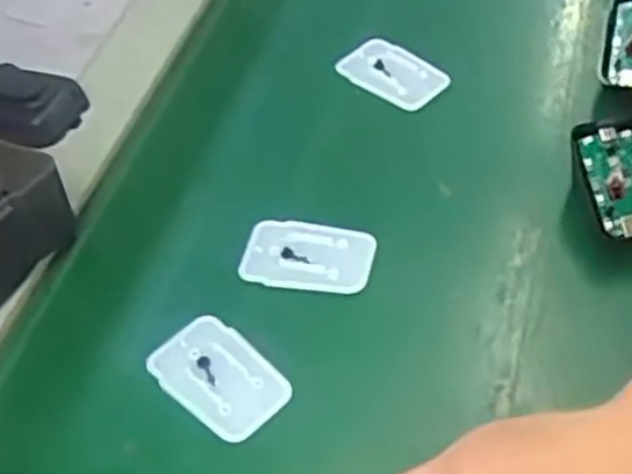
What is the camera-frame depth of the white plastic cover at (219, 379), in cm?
40.9
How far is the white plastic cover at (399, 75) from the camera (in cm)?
53.9
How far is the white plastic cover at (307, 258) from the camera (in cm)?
44.8
